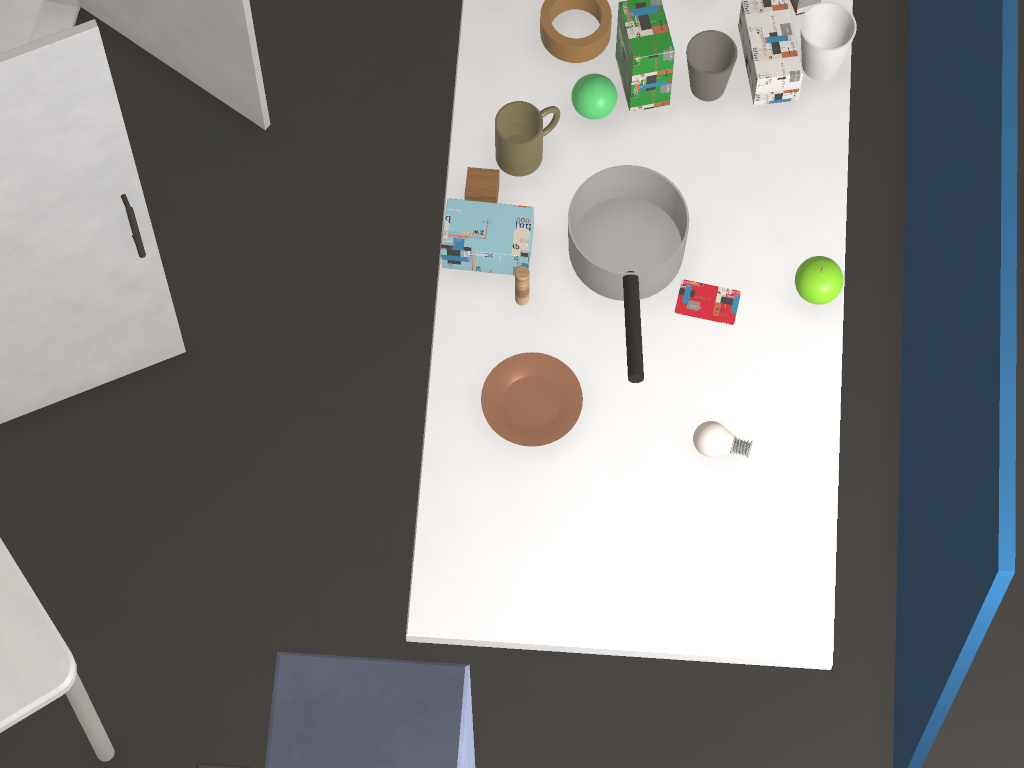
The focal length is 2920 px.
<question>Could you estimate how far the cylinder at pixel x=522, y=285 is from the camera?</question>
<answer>4.06 m</answer>
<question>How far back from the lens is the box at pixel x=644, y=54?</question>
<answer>4.10 m</answer>
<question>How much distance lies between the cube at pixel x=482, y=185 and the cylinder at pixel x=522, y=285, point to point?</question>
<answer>0.18 m</answer>
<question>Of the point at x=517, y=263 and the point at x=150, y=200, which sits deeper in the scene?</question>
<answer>The point at x=150, y=200</answer>
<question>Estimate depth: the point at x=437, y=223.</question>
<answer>4.89 m</answer>
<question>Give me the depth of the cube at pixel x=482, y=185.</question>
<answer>4.15 m</answer>
